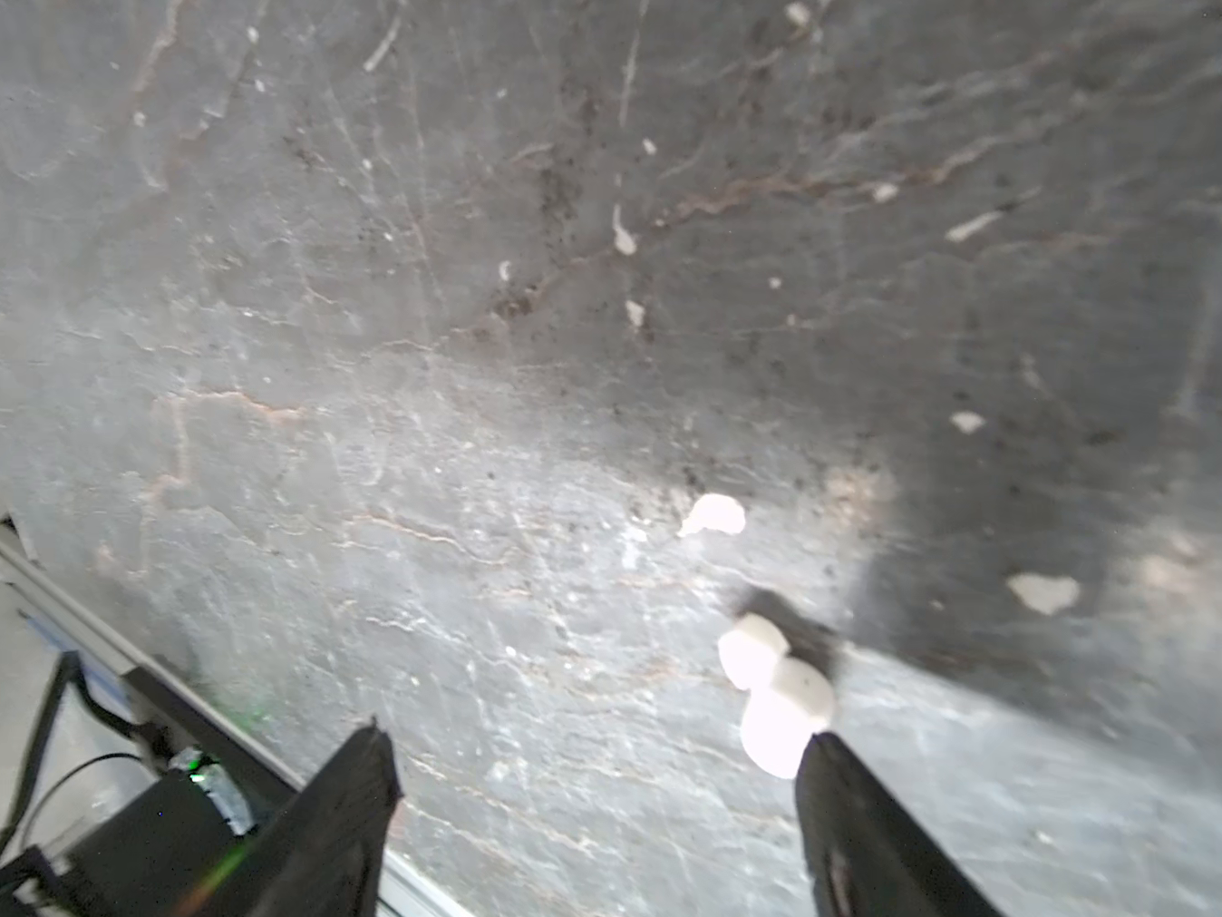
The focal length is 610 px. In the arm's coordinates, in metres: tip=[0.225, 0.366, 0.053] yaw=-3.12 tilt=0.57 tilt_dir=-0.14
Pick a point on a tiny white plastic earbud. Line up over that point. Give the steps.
Tiny white plastic earbud: at (777, 694)
Spot straight below the gripper: (697, 604)
Error right in the picture ≈ 0.019 m
Error up in the picture ≈ -0.007 m
Picture right, in the arm's axes = (cos(yaw), sin(yaw)) = (cos(-3.12), sin(-3.12)) = (-1.000, -0.022)
Picture up, in the arm's axes = (-sin(yaw), cos(yaw)) = (0.022, -1.000)
Move = error right × picture right + error up × picture up = 0.019 × (-1.000, -0.022) + (-0.007) × (0.022, -1.000) = (-0.019, 0.007) m
Target = tip + move = (0.225, 0.366) + (-0.019, 0.007) = (0.206, 0.373) m
Length of the move = √((-0.019)² + 0.007²) = 0.02025 m
Lined up to begin with (within 0.02 m)? 0.02025 ≥ 0.02, so no
